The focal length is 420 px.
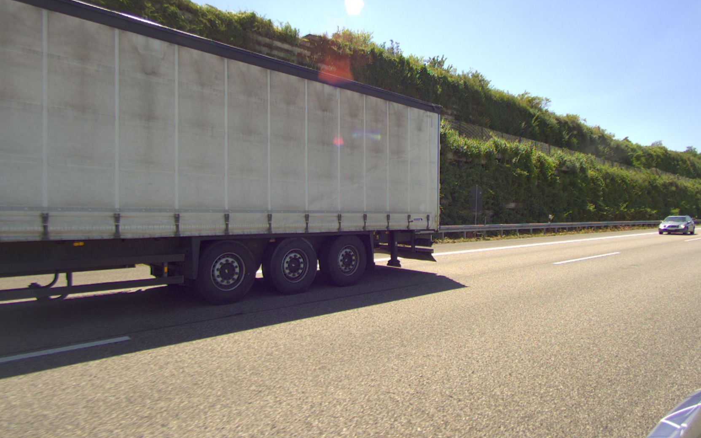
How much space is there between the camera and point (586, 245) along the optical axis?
18.5 meters

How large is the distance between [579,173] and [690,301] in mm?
38870

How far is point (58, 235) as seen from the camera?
507 cm

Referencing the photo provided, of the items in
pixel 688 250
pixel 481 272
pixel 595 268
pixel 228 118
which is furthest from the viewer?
pixel 688 250

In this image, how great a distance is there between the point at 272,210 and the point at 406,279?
348 centimetres

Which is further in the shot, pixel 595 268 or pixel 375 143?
pixel 595 268

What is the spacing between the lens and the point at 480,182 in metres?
29.3

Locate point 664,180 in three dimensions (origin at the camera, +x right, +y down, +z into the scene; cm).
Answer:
(4536, -532, 6180)

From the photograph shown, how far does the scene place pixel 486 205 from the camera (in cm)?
2964

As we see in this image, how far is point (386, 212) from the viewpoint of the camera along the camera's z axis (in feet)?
29.8

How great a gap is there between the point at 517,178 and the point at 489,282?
2660 centimetres

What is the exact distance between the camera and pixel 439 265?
11.4 m

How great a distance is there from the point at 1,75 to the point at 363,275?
6465 mm

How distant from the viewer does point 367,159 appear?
8636 millimetres

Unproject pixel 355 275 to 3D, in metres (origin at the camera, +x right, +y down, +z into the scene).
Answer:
(0.10, 1.11, 8.52)

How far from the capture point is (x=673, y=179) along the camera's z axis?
2693 inches

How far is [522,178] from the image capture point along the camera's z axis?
3319 centimetres

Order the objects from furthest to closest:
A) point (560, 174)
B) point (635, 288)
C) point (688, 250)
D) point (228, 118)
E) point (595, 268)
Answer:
point (560, 174)
point (688, 250)
point (595, 268)
point (635, 288)
point (228, 118)

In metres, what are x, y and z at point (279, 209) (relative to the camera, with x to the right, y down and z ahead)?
(-1.22, -0.16, 7.20)

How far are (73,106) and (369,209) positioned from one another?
5.35m

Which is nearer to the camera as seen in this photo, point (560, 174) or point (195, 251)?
point (195, 251)

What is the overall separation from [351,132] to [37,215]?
5342 millimetres

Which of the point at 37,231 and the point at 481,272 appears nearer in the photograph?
the point at 37,231
